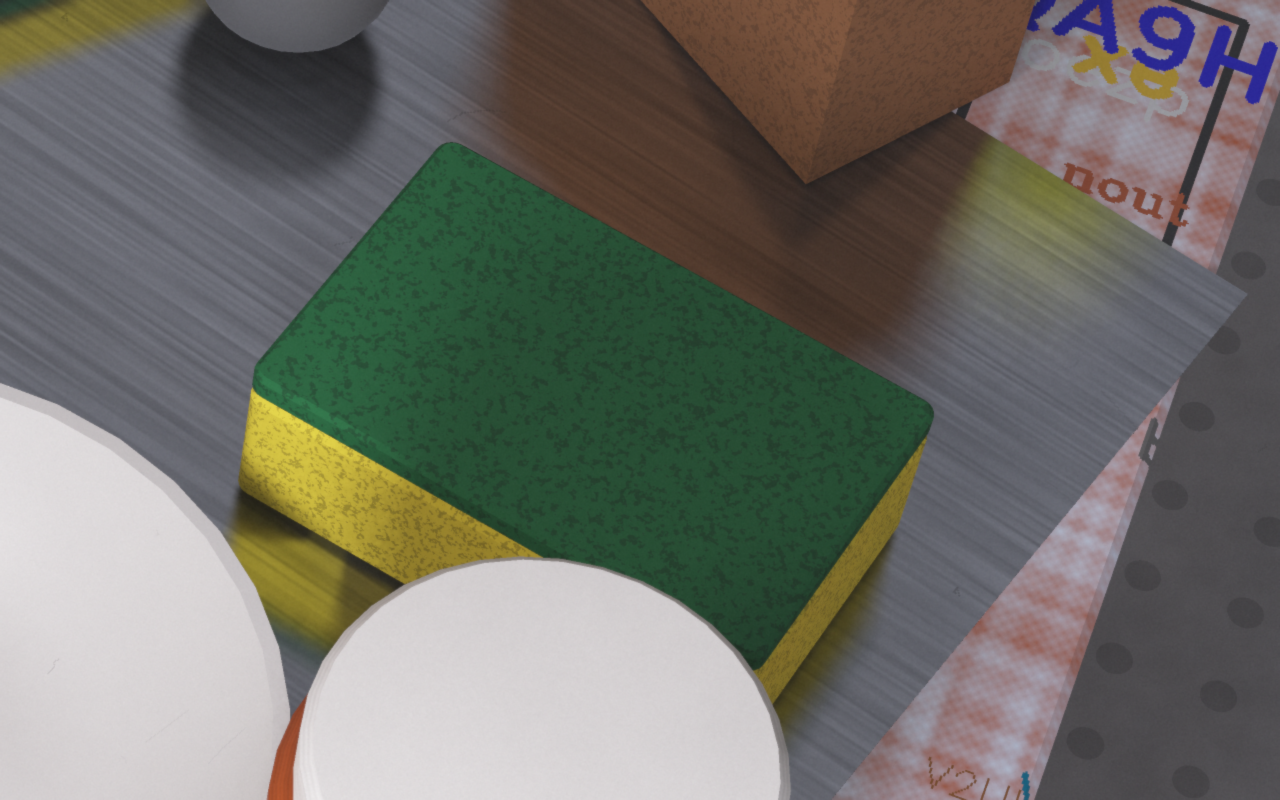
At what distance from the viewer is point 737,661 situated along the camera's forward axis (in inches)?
32.04

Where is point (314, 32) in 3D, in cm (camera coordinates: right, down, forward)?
(-6.4, -7.3, 100.2)

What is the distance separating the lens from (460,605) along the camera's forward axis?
31.99 inches

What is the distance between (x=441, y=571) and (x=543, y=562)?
0.017m

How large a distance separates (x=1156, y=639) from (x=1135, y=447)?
0.989 meters

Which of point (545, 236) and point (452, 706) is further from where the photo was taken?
point (545, 236)

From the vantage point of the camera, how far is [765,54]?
101.4 centimetres

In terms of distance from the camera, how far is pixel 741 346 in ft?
3.110

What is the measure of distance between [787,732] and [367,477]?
9.2 cm

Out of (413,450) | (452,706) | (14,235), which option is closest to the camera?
(452,706)

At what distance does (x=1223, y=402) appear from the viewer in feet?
6.729

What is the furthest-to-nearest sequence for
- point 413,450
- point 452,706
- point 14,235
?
point 14,235 → point 413,450 → point 452,706

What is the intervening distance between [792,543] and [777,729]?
0.117 meters

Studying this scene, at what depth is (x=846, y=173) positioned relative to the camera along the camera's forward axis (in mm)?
1026

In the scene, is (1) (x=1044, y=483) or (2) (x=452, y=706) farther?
(1) (x=1044, y=483)

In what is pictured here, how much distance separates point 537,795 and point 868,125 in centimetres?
26.3

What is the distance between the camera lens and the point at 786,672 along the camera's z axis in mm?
940

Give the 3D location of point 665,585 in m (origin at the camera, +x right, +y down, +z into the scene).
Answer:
(0.005, 0.033, 0.913)

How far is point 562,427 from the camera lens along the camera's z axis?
931 mm

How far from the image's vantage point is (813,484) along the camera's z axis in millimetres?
931

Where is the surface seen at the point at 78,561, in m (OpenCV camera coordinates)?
(-0.102, 0.029, 0.923)

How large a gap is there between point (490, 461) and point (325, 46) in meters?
0.124
